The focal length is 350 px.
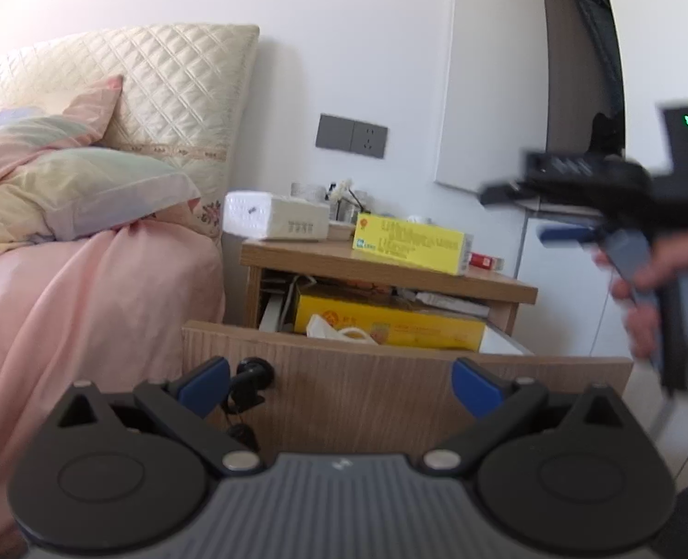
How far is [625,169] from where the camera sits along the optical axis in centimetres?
13.8

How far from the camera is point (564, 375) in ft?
0.75

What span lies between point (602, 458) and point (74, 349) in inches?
9.85

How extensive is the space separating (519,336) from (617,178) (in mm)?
854

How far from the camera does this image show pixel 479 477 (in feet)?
0.17

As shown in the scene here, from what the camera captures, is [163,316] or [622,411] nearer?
[622,411]

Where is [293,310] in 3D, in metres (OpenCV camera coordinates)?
(-0.063, 0.038, 0.420)

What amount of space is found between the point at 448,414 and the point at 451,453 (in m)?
0.18

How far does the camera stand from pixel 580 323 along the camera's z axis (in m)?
0.66

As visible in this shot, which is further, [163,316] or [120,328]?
[163,316]

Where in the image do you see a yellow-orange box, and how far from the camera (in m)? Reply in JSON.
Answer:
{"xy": [393, 323], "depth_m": 0.432}

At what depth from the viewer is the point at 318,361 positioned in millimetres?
201

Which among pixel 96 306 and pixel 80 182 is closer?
pixel 96 306

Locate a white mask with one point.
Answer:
(320,329)

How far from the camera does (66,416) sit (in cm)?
6.1

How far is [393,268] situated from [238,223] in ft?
0.68

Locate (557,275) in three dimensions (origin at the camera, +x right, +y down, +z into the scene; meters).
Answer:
(0.550, -0.010, 0.757)

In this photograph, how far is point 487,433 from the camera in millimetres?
67

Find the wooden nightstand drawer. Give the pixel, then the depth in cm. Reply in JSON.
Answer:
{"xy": [393, 388], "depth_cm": 20.9}

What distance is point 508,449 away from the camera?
0.06 meters
